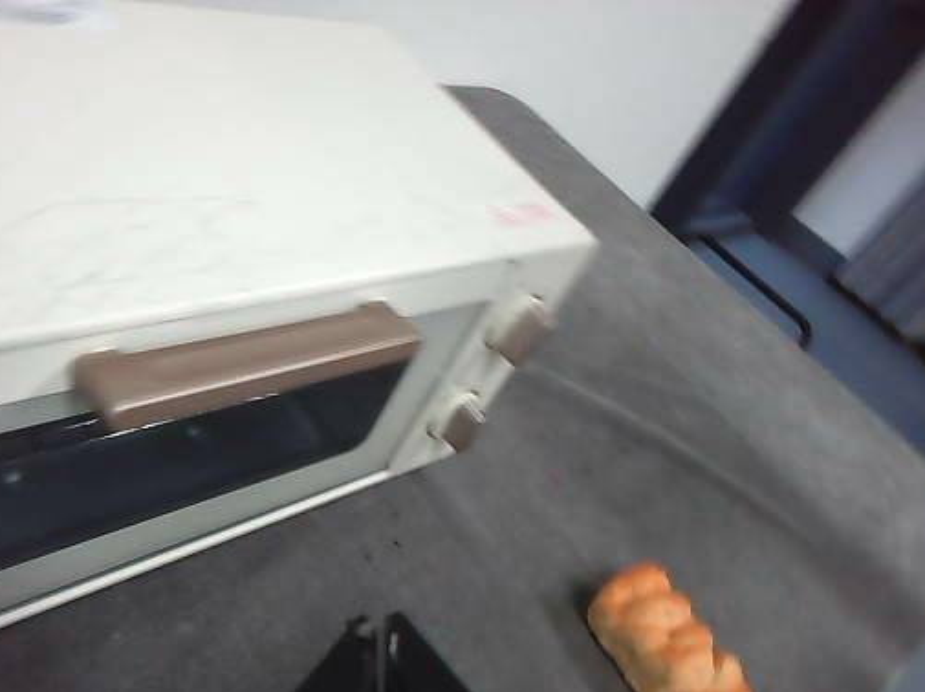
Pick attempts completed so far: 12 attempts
Is the handle at (250,361) further left than the gripper is? True or false?
Answer: True
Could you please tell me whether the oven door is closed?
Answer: Yes, the oven door is closed.
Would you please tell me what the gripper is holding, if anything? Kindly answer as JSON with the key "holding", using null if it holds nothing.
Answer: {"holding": null}
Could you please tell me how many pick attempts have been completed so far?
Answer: 12 attempts
Determine whether the oven at (147,275) or the bread at (671,652) is closer to the gripper's fingertip.
Answer: The oven
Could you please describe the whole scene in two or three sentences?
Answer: A white countertop oven with a brown handle, a dark window and two brown knobs sits on a grey surface. A golden-brown, bread-like item lies on the surface in front of it, near the dark tips of the gripper. A pale wall and a bluish floor can be seen in the background.
Given the gripper's current pointing direction, how far ahead of the fingertips is the handle at (250,361), in mm? No need to be exact.
Answer: 171 mm
